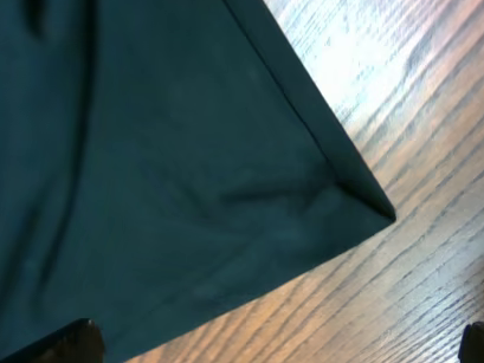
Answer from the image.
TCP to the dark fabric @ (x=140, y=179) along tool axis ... 0.160 m
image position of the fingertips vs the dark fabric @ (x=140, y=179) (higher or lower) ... lower
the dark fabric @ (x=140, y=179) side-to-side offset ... left 0.092 m
